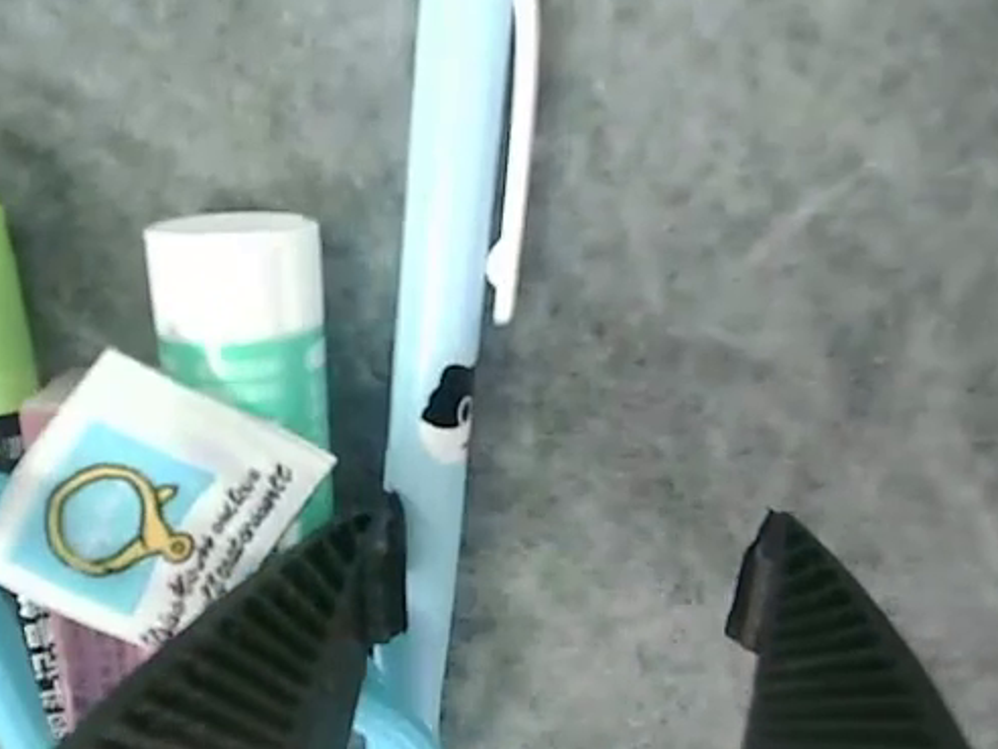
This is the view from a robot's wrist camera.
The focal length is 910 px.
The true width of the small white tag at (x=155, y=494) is 3 cm.
